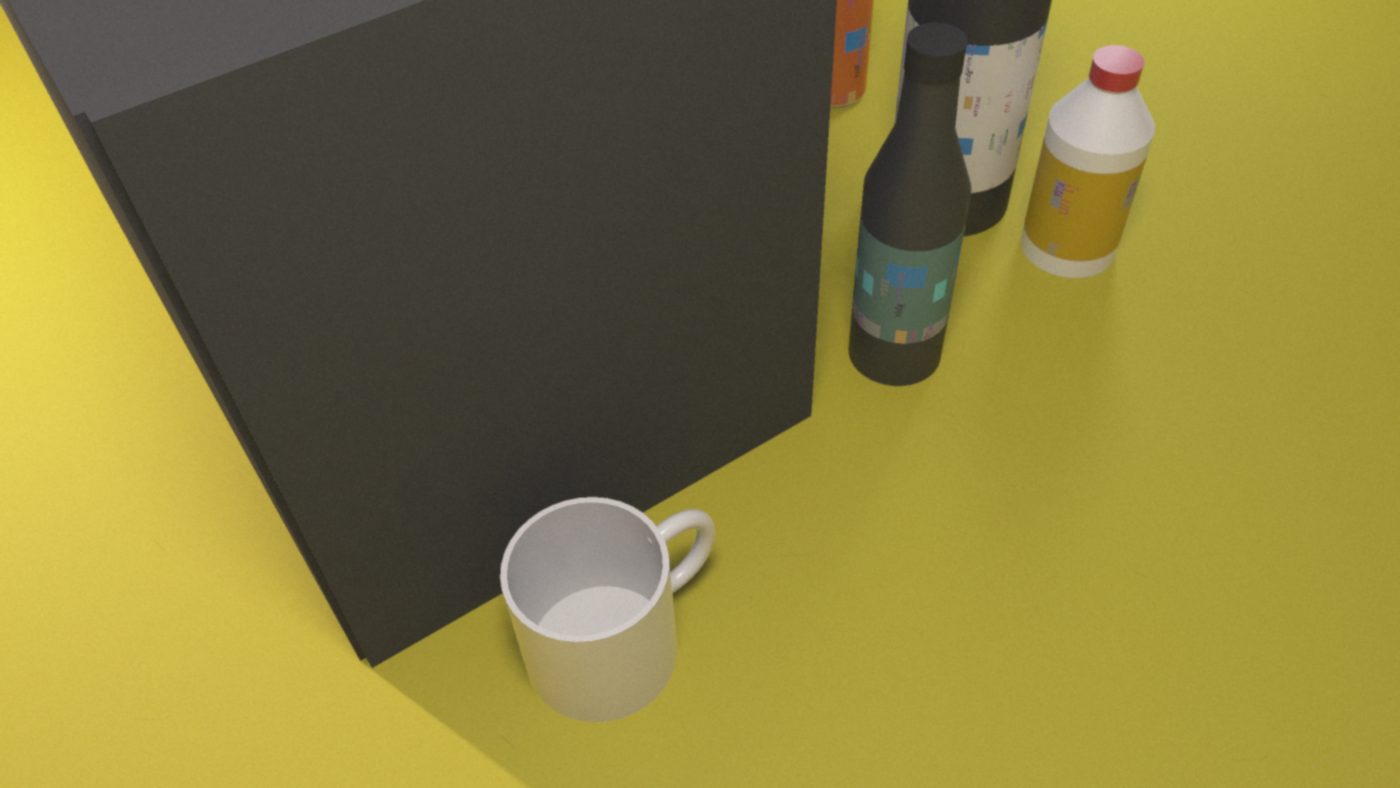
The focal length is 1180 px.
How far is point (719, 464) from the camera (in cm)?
70.6
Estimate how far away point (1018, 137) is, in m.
0.791
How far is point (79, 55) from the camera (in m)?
0.387
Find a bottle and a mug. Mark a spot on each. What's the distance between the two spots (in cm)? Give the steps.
Bottle: pixel (912, 219), depth ≈ 64.3 cm
Mug: pixel (596, 592), depth ≈ 65.1 cm
Difference in the image plane ≈ 26.8 cm
Depth difference = 65.1 - 64.3 = 0.8 cm
Straight-line distance = √(difference in the image plane² + depth difference²) = √(26.8² + 0.8²) = 26.8 cm
